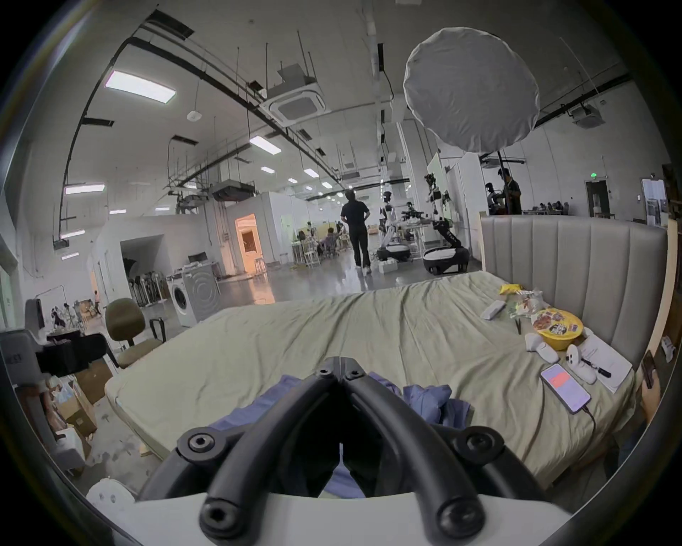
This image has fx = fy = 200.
<question>How far does point (412, 107) sit from point (286, 174)?
A. 14.27 m
B. 7.93 m</question>
<answer>B</answer>
<question>I want to know how far point (462, 185) is from point (183, 296).
A. 4.79 m
B. 6.92 m
C. 10.00 m</question>
<answer>A</answer>
<question>Could you work out the distance between point (332, 338) and point (333, 112)?
A. 3.43 m
B. 7.44 m
C. 34.90 m
D. 16.11 m</question>
<answer>B</answer>
<question>Depth estimate for point (286, 174), please.
A. 13.46 m
B. 23.62 m
C. 7.67 m</question>
<answer>C</answer>
